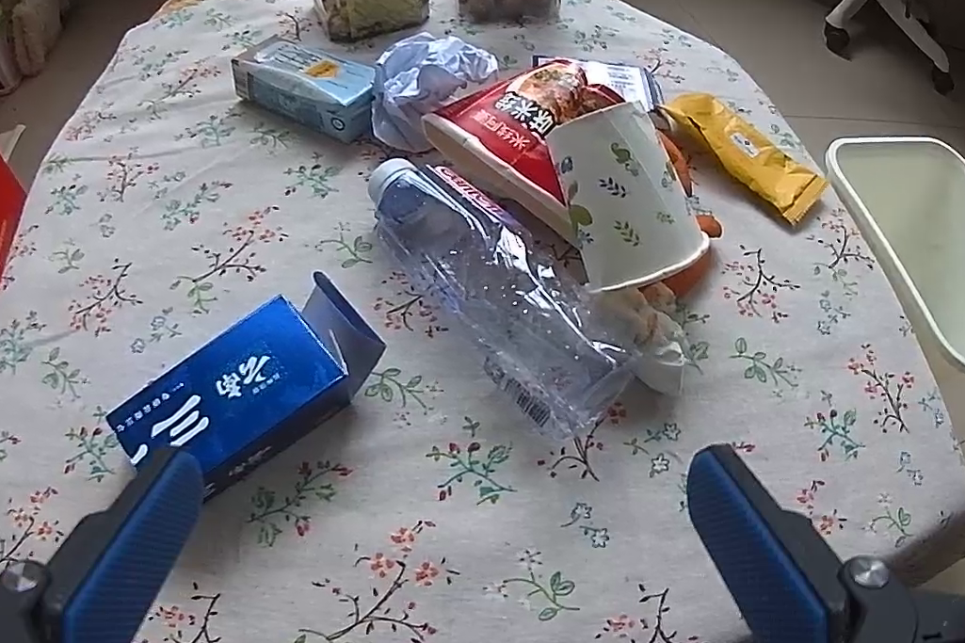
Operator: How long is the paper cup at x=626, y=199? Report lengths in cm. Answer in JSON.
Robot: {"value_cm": 8.1}
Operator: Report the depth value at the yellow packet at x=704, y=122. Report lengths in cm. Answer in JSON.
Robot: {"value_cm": 37.3}
